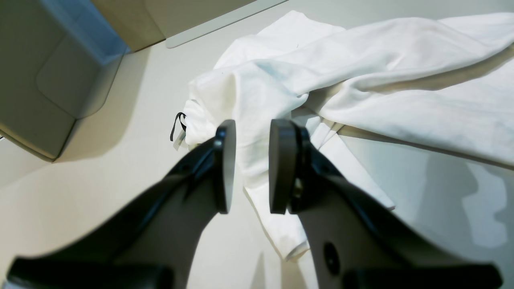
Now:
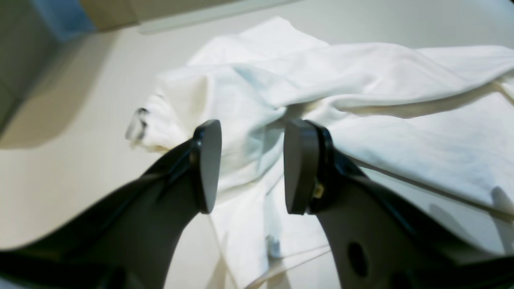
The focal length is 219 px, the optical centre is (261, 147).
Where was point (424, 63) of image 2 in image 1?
[448, 32]
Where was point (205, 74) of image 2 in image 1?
[231, 72]
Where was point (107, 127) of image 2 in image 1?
[151, 133]
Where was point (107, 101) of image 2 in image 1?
[147, 111]
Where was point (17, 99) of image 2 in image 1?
[75, 119]
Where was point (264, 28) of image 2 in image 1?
[281, 24]
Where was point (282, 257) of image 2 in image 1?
hidden
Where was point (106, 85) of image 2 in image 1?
[145, 97]
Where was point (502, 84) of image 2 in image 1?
out of view
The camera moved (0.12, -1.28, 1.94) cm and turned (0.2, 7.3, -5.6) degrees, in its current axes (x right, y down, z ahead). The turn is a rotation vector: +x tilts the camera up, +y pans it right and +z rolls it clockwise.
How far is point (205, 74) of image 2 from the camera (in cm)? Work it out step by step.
Same point in image 1: (231, 72)
Lens distortion: small
Corrected for the turn = (231, 72) rotated by (-0.2, -7.3, 5.6) degrees = (210, 67)
Shift in y = 67 - 74 = -7 px, too small to triangulate
Estimated depth ≈ 20.4 cm
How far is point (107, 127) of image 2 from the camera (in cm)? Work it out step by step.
Same point in image 1: (151, 133)
Lens distortion: small
Corrected for the turn = (151, 133) rotated by (-0.2, -7.3, 5.6) degrees = (116, 120)
Shift in x = 116 - 107 = 9 px, too small to triangulate
Estimated depth ≈ 33.9 cm
